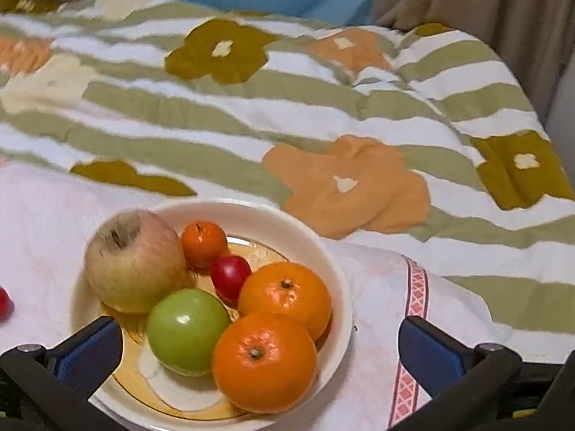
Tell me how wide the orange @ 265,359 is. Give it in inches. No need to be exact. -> 2
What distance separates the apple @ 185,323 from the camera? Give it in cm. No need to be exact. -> 27
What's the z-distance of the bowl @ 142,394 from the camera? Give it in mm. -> 277
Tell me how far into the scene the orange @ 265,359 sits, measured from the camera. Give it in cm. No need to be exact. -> 23
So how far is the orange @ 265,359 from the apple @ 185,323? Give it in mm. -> 62
